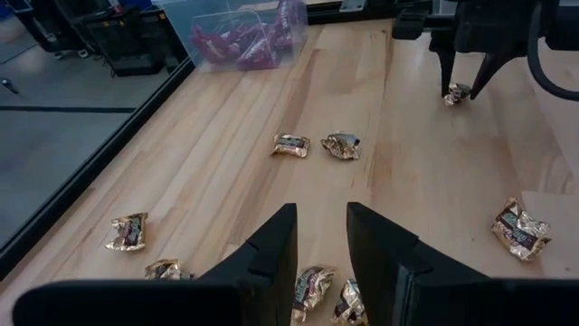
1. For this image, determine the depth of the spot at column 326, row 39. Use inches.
approximately 23.0 in
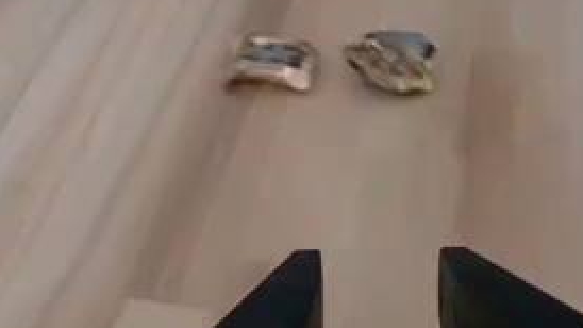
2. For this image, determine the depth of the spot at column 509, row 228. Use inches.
approximately 11.2 in
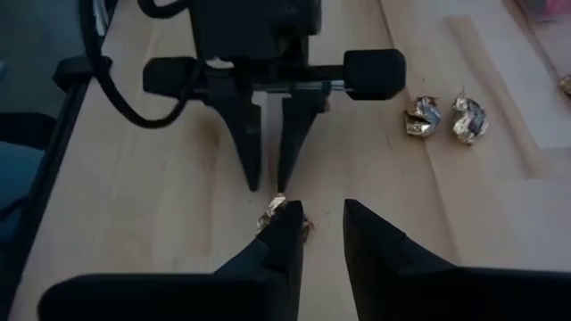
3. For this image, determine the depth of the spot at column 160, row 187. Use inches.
approximately 9.9 in
